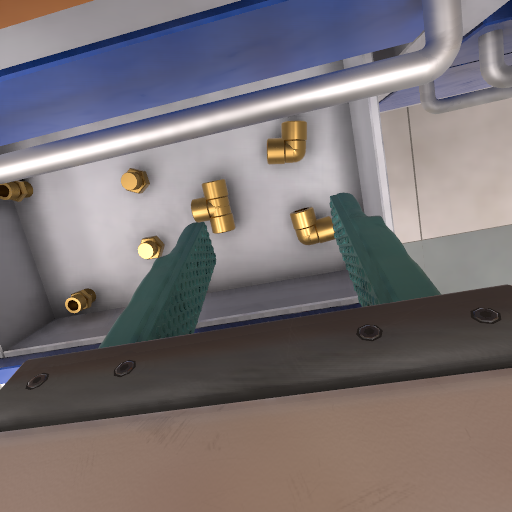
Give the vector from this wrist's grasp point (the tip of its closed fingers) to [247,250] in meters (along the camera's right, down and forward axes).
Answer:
(-0.018, 0.007, 0.235)

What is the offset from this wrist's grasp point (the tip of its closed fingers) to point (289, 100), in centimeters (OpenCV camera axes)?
(0.9, -6.4, -0.9)

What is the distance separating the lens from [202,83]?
242mm

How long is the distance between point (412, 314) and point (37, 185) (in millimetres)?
474

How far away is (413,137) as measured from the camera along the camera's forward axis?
803 millimetres

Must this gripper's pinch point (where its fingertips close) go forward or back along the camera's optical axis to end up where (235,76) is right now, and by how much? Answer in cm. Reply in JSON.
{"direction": "forward", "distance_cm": 5.7}

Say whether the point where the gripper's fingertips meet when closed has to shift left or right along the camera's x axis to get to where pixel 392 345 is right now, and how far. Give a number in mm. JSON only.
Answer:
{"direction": "right", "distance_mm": 17}

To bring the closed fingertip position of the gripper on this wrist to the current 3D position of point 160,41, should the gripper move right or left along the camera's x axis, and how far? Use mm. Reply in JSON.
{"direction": "left", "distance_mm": 52}

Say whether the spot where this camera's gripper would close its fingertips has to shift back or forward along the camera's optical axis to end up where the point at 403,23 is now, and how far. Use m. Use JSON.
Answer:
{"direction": "forward", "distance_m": 0.023}

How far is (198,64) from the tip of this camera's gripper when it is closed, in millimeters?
107

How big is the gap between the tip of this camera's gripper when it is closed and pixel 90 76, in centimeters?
12.6

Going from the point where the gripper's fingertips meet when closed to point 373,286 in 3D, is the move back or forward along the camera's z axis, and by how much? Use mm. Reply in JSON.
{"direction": "back", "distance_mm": 86}

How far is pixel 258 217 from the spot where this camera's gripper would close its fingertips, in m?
0.226

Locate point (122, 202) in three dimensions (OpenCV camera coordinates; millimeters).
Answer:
(-160, -64, 421)

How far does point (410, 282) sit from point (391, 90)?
0.405 ft

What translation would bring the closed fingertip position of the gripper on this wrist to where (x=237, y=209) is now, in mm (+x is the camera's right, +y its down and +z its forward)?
(-29, -40, 224)

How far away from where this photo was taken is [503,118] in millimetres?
776

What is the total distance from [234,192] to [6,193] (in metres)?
0.264

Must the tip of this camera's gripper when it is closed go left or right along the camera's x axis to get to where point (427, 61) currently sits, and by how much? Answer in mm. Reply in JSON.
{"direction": "right", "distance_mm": 74}

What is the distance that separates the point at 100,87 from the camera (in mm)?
207
